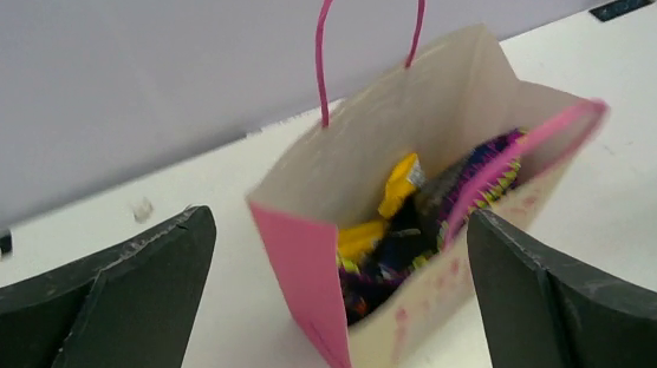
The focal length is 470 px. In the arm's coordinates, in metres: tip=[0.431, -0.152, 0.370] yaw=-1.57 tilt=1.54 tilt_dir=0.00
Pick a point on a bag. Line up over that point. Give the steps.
Bag: at (456, 94)
Spot straight below the gripper: (347, 346)
Gap right in the picture ≈ 0.080 m
Gap up in the picture ≈ 0.184 m
Picture right, in the arm's axes = (cos(yaw), sin(yaw)) = (cos(-1.57), sin(-1.57)) = (0.001, -1.000)
Picture up, in the arm's axes = (-sin(yaw), cos(yaw)) = (1.000, 0.001)
Move = gap right * picture right + gap up * picture up = 0.080 * (0.001, -1.000) + 0.184 * (1.000, 0.001) = (0.184, -0.080) m
Goal = tip + move = (0.431, -0.152) + (0.184, -0.080) = (0.615, -0.232) m
Distance to move = sqrt(0.184^2 + (-0.080)^2) = 0.201 m
Lined up before moving (within 0.02 m)? 0.201 >= 0.02, so no
